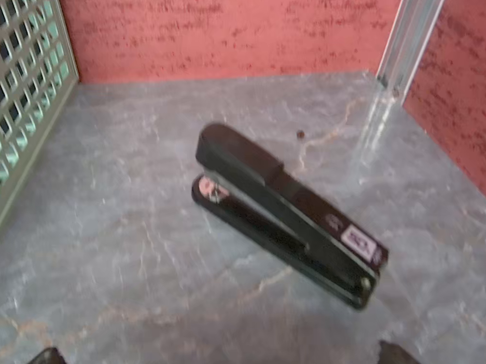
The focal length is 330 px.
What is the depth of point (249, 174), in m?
0.218
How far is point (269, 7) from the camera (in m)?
0.410
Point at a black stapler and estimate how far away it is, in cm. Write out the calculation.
Location: (287, 219)
Endpoints: (196, 153), (378, 276)
Span in the image = √((378 − 196)² + (276 − 153)²) = 220 px
Physical span ≈ 14.1 cm
Depth = focal length × physical span / span in the image = 330 × 14.1 / 220 = 21.1 cm
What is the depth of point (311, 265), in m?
0.217
